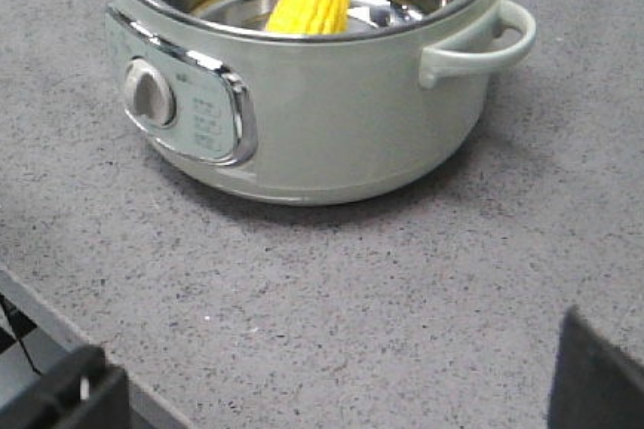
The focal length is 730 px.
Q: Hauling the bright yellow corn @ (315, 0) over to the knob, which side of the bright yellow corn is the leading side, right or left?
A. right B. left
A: B.
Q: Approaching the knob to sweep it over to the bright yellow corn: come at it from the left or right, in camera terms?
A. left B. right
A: A.
